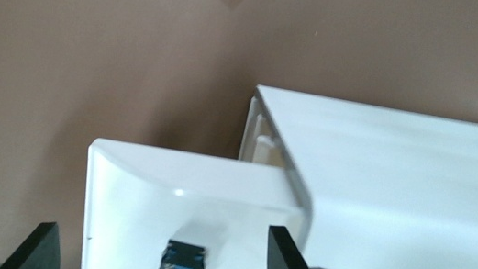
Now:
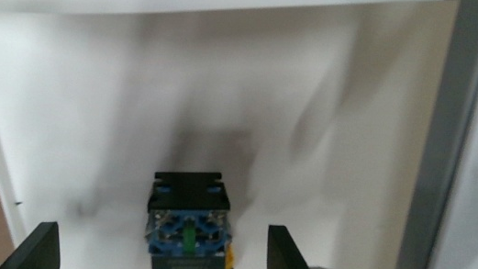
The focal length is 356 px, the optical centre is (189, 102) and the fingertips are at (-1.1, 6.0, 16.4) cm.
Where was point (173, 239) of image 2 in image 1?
out of view
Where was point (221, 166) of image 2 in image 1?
[206, 243]
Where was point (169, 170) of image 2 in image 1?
[177, 240]
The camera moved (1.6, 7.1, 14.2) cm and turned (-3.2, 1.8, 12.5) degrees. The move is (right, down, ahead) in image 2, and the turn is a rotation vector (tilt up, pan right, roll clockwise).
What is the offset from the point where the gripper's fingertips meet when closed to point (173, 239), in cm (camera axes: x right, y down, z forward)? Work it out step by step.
Match in image 1: out of view, so can't triangulate
Estimated depth: about 14.9 cm
Right of the camera = (x - centre x) * depth / focal length = (173 - 189) * 14.9 / 356 = -0.7 cm
Down from the camera = (y - centre y) * depth / focal length = (239 - 102) * 14.9 / 356 = 5.7 cm
From the fingertips = (right, down, depth) - fingertips = (-0.7, 5.7, 14.9) - (-1.1, 6.0, 16.4) = (0.4, -0.3, -1.5) cm
Between the fingers? yes
